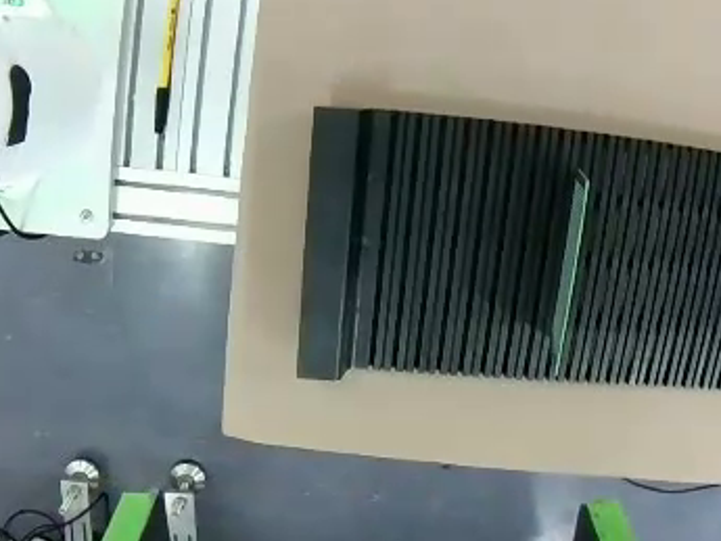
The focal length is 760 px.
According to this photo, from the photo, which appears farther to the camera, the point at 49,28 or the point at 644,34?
the point at 49,28

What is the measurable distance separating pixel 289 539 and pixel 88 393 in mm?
548

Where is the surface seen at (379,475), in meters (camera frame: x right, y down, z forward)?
(0.040, 0.437, 1.558)

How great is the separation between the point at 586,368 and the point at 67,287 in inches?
45.98

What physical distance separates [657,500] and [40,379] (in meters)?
1.43

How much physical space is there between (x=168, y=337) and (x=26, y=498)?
555mm

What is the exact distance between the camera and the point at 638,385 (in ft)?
1.74

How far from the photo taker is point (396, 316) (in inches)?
20.02

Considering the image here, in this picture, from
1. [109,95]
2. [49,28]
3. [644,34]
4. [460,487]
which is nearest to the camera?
[644,34]

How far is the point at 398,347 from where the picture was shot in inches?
20.27

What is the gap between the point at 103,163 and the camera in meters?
0.61

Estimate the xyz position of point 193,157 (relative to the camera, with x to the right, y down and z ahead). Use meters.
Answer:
(-0.144, -0.098, 0.631)

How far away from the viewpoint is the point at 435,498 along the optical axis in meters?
1.58

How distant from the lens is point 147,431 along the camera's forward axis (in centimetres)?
150.6

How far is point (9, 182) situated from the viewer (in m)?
0.59

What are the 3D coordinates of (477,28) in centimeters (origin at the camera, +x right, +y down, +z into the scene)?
(7.8, -16.3, 48.0)

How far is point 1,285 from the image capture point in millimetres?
1416

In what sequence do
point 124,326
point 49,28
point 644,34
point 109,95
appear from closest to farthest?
point 644,34
point 49,28
point 109,95
point 124,326

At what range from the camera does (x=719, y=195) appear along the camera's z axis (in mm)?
492

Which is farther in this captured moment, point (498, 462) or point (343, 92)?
point (498, 462)

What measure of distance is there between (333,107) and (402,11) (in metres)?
0.09

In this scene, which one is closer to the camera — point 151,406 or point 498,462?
point 498,462

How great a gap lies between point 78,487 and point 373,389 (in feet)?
3.73
